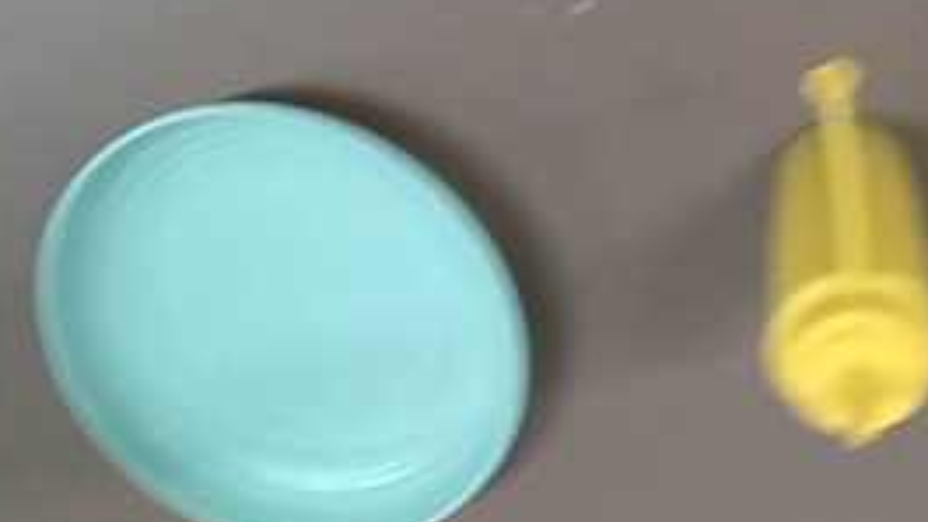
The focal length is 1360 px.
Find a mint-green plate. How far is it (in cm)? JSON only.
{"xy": [285, 327], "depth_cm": 55.7}
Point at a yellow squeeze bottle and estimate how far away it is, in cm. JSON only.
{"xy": [859, 324], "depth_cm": 36.2}
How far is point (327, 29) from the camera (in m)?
0.506
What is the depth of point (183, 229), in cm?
54.3
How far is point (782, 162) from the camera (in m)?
0.500
